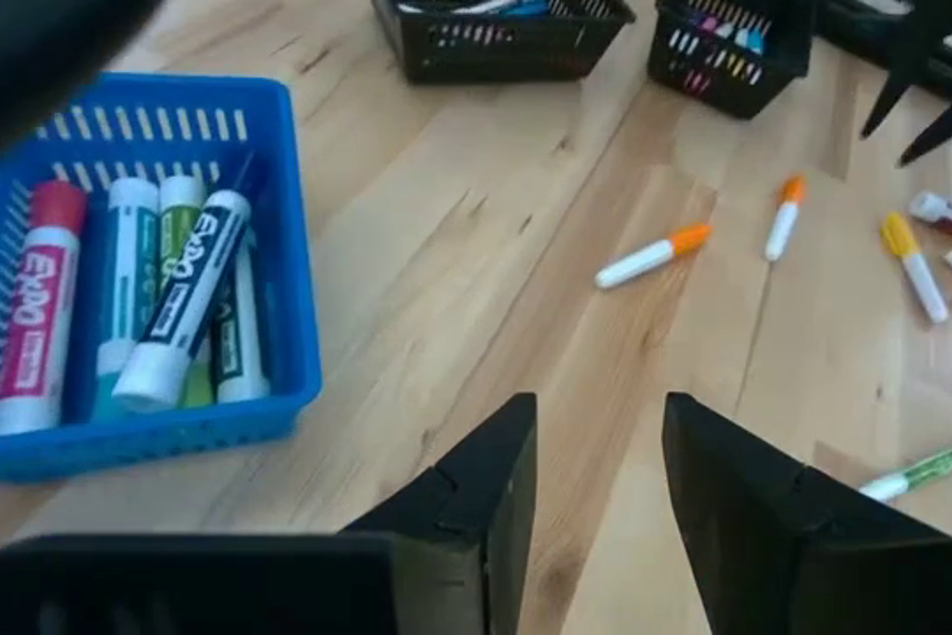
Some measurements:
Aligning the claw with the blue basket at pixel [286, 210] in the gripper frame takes 4.4 inches left and 0.9 inches up.
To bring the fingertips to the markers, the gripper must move 5.6 inches left, 0.0 inches up and 3.8 inches forward.
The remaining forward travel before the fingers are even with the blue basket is 4.7 inches.
